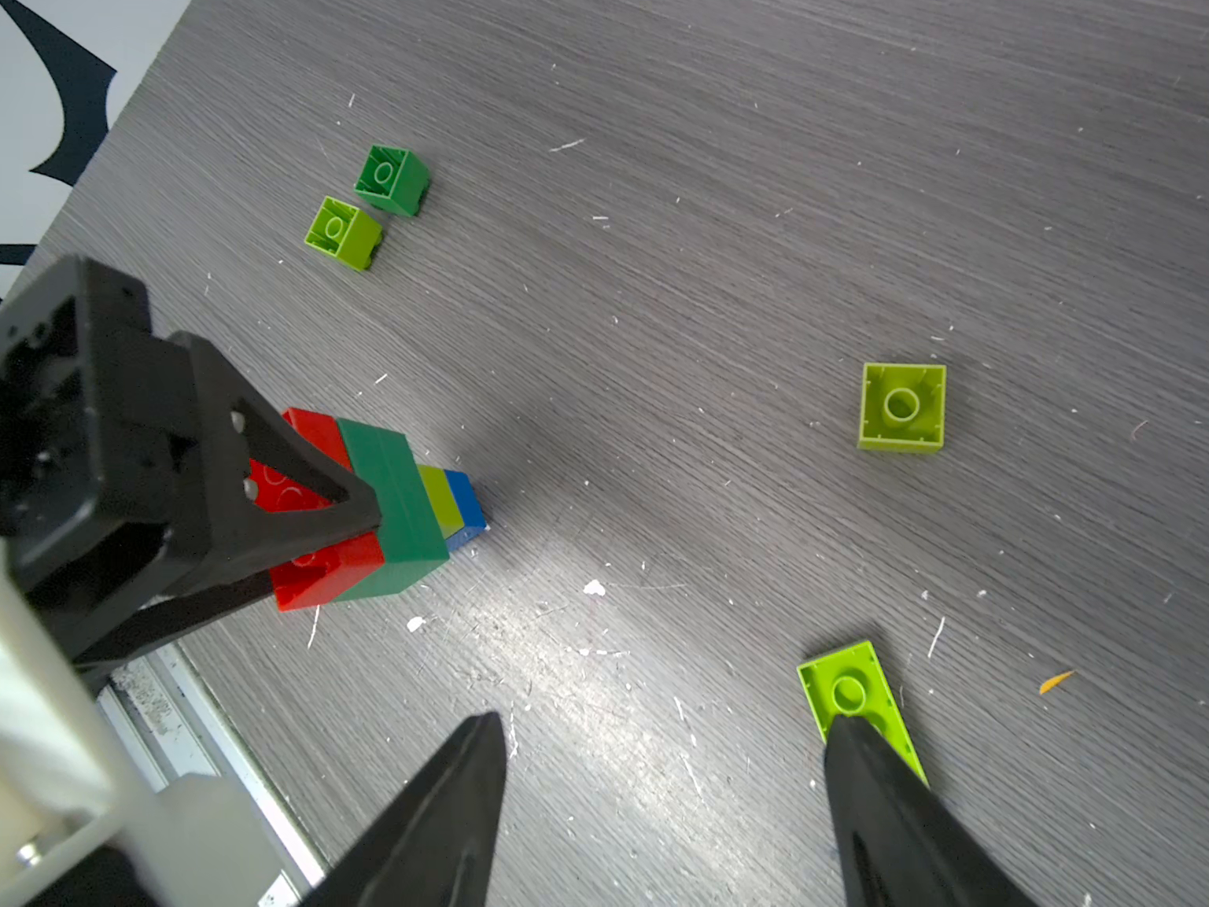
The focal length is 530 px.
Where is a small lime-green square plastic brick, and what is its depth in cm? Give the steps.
Pixel: (899, 390)
Edge pixels: (901, 451), (903, 364)
Apparent size = √((903 - 901)² + (451 - 364)²) = 87 px
True size ≈ 3.4 cm
Depth = focal length · true size / apparent size = 530 · 3.4 / 87 = 20.7 cm
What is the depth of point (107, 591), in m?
0.126
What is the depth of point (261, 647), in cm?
31.5
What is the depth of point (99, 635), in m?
0.131
